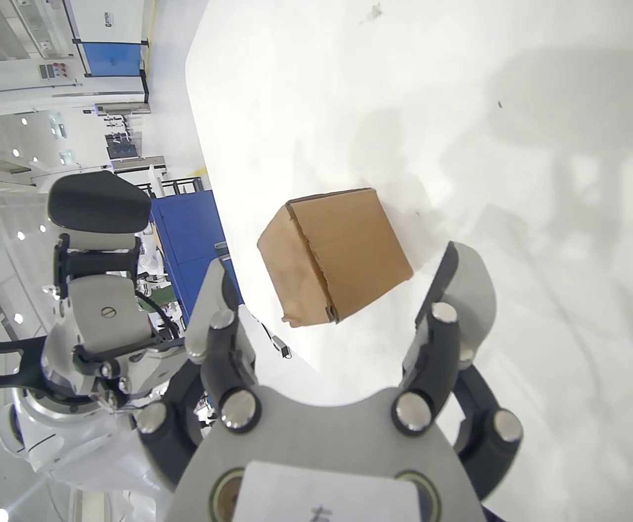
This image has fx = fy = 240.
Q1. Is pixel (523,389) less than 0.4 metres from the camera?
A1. Yes.

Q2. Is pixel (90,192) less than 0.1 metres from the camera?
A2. No.

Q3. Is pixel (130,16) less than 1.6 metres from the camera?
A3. No.

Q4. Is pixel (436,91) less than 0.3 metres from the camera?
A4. Yes.

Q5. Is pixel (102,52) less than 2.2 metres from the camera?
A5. No.

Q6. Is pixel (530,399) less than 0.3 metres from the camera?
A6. Yes.

